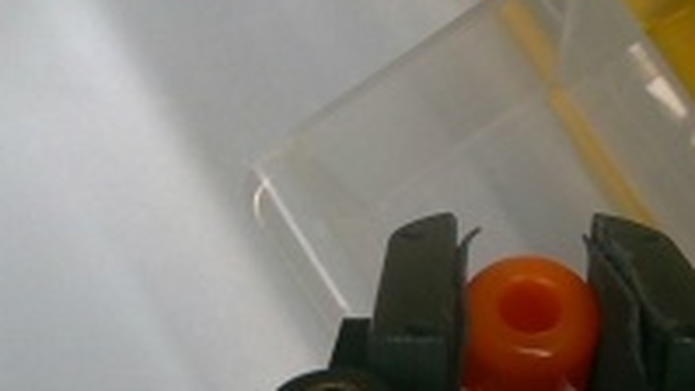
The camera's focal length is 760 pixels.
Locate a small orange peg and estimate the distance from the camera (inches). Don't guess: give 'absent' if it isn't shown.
<529, 368>, 3 in
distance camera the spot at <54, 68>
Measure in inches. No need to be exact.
Its depth is about 15 in.
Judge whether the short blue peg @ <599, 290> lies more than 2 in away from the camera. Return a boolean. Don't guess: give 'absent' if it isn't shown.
absent
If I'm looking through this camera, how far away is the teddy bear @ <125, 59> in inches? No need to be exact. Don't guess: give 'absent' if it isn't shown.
absent
